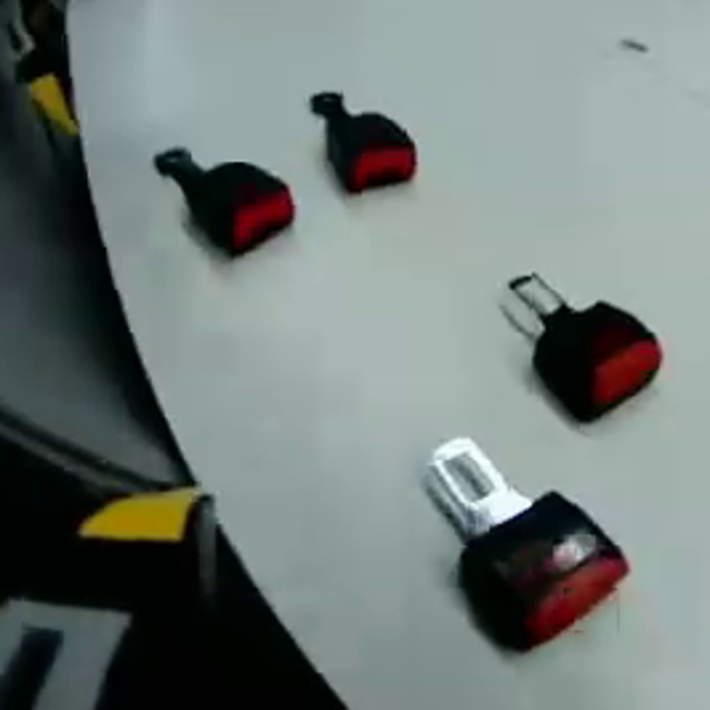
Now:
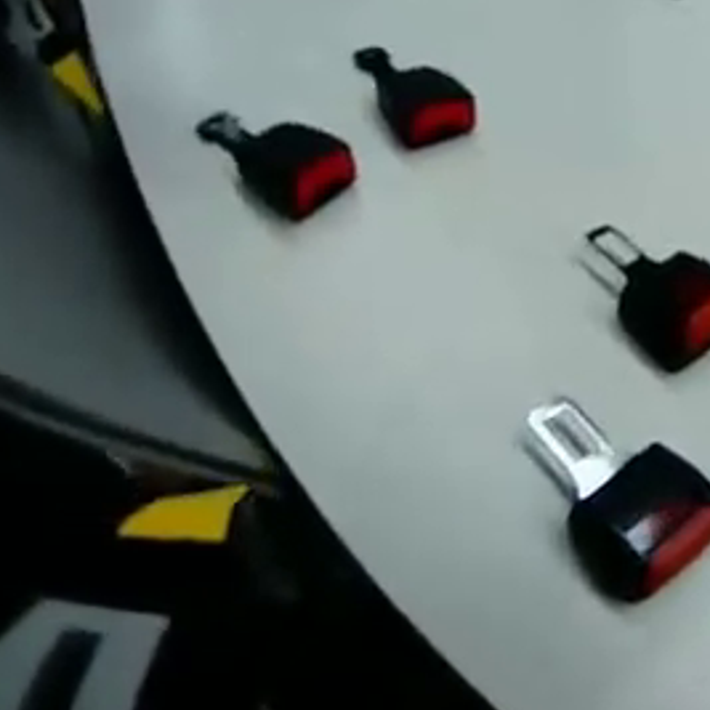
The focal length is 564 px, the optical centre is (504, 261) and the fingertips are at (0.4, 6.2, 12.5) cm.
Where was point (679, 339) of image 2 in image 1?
[594, 388]
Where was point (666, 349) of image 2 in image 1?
[579, 399]
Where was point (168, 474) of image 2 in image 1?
[110, 491]
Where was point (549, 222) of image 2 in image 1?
[478, 269]
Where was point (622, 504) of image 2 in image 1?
[513, 551]
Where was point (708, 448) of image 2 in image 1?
[611, 499]
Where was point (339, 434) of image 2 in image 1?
[253, 464]
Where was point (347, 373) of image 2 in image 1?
[266, 406]
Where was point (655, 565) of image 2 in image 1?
[544, 614]
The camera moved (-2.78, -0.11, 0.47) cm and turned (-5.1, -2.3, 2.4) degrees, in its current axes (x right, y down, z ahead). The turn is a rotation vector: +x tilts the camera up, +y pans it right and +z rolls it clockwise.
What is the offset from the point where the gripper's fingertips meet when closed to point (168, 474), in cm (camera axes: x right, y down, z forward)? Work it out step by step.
In image 1: (110, 491)
Lens distortion: too large to triangulate
Depth by eye: about 16.5 cm
Right of the camera: about -12.0 cm
Down from the camera: about 7.6 cm
Offset = (right, down, depth) - fingertips = (-12.0, 7.6, 16.5) - (0.4, 6.2, 12.5) = (-12.4, 1.4, 4.0) cm
Would closing now pinch that exact spot? no
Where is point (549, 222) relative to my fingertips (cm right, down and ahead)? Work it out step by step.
In image 1: (478, 269)
Lens distortion: small
Corrected for the turn = (478, 269) rotated by (5.1, 2.3, -2.4) degrees = (500, 219)
Parallax in x = 500 - 549 = -49 px
Pixels from centre = 500 - 504 = -4 px
Depth = (focal length * move right - pixels from centre * move ahead) / parallax = (564 * (-2.78) - (-4) * 0.47) / (-49) = (-1567.92 - (-1.88)) / (-49) = -1566.04 / (-49) = 32.0 cm
Right of the camera = (x - centre x) * depth / focal length = (549 - 504) * 32.0 / 564 = 2.6 cm
Down from the camera = (y - centre y) * depth / focal length = (222 - 261) * 32.0 / 564 = -2.2 cm
Offset = (right, down, depth) - fingertips = (2.6, -2.2, 32.0) - (0.4, 6.2, 12.5) = (2.2, -8.4, 19.5) cm
Would closing now pinch that exact spot? no
